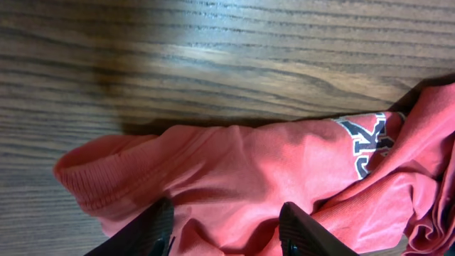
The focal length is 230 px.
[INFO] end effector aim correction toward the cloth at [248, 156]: 11mm to the right, then 11mm up
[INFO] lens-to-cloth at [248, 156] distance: 112mm
